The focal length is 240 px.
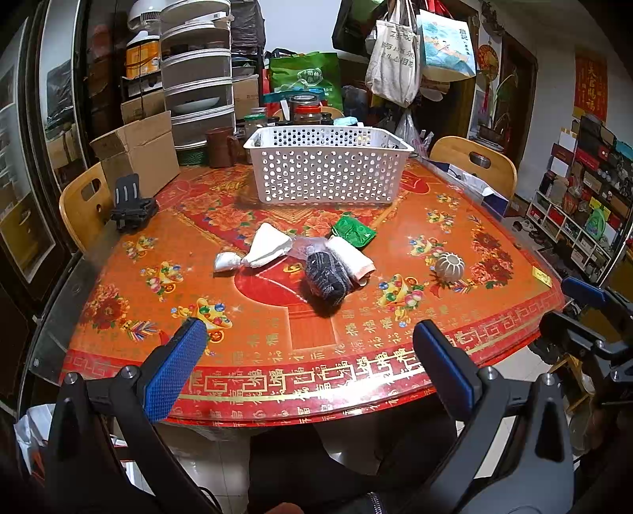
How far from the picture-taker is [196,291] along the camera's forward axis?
29.2 cm

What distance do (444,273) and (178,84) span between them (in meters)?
0.809

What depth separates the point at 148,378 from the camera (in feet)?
0.198

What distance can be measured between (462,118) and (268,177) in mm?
2258

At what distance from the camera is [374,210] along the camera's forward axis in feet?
1.494

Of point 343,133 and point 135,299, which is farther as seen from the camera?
point 343,133

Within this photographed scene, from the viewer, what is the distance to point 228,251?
1.174 ft

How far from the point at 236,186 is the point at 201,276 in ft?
0.948

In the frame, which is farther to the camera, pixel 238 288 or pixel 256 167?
pixel 256 167

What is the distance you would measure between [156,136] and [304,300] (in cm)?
55.5

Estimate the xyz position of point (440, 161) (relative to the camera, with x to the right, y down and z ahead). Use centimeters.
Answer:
(52.6, -34.7, 83.2)

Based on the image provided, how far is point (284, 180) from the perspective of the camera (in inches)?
16.32

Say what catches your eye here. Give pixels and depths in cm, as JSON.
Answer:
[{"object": "red patterned table", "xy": [277, 376], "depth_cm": 21.1}, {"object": "black clamp-like holder", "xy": [133, 206], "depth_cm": 38.7}, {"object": "green packet", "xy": [353, 231], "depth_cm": 37.6}, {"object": "white cloth", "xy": [266, 246], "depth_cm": 32.7}, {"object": "dark rolled sock", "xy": [326, 279], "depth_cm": 25.9}, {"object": "cardboard box", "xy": [139, 150], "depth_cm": 42.6}]

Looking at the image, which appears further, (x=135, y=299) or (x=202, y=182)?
(x=202, y=182)

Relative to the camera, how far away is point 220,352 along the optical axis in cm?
22.7

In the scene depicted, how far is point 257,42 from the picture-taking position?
84.7cm

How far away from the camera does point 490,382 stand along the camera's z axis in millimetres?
56

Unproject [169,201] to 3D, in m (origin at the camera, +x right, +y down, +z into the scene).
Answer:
(-0.328, -0.108, 0.492)
